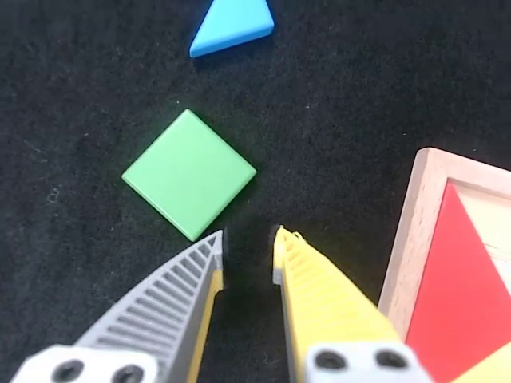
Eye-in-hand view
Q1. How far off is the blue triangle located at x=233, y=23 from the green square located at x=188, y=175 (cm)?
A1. Around 6.0 centimeters

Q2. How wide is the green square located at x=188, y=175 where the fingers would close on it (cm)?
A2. Around 3.5 centimeters

